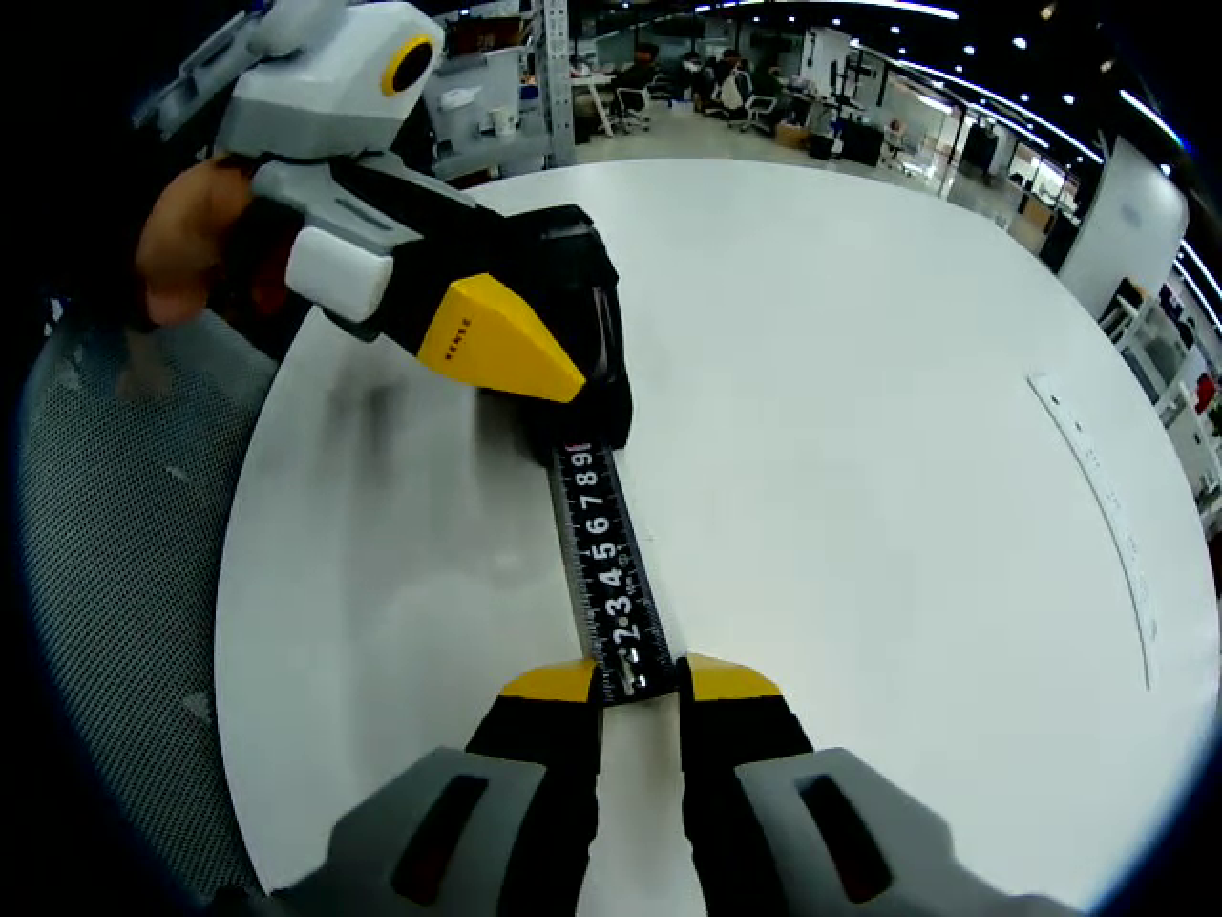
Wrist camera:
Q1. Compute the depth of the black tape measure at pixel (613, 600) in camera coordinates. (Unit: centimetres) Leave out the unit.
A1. 12.3

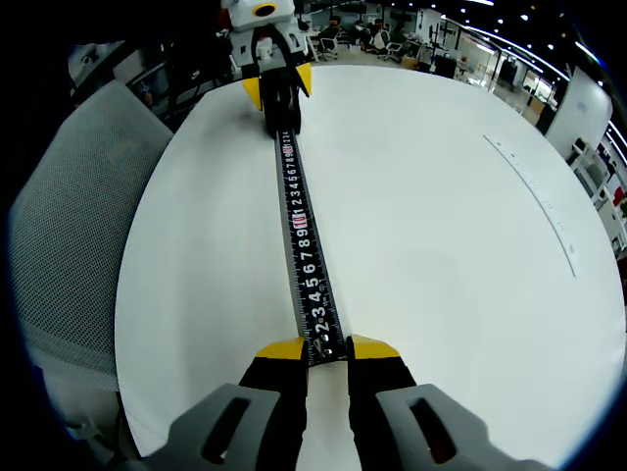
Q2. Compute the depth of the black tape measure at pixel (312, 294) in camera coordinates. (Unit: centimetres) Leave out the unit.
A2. 13.3

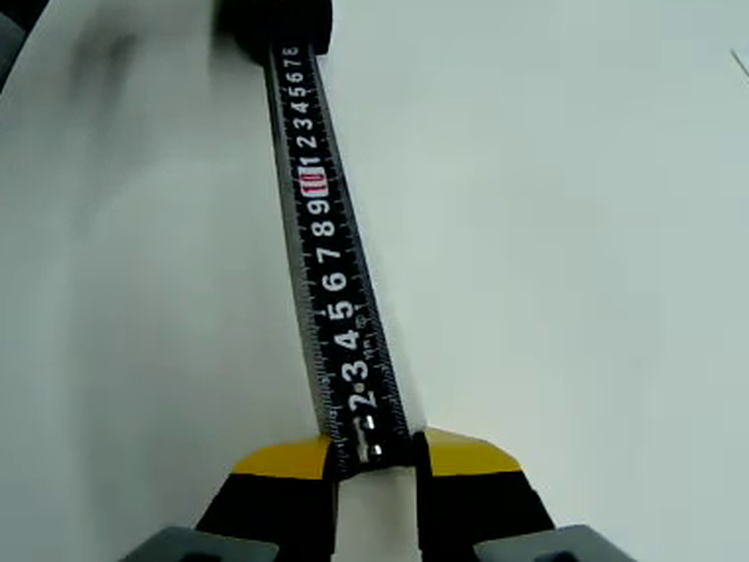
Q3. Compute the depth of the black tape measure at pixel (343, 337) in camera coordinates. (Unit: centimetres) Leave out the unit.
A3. 12.6

